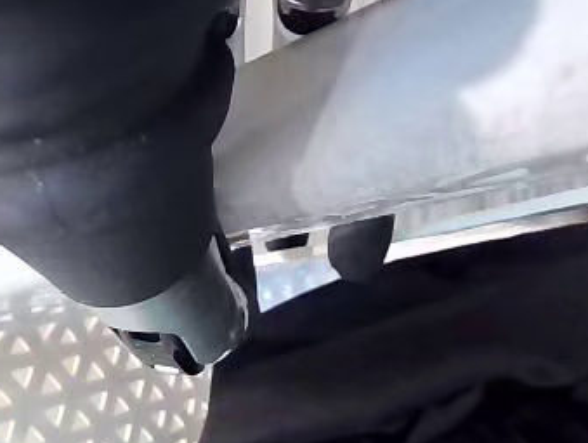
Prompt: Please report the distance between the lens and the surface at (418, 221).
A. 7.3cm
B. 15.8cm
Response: B

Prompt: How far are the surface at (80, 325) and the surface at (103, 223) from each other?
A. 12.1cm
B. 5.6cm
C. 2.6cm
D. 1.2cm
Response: A

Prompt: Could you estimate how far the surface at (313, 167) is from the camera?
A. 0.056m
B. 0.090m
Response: B

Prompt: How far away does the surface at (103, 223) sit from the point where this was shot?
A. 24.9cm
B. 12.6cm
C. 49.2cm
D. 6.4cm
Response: D

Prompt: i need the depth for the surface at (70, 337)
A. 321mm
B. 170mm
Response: B

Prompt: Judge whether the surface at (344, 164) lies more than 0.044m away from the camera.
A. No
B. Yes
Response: B

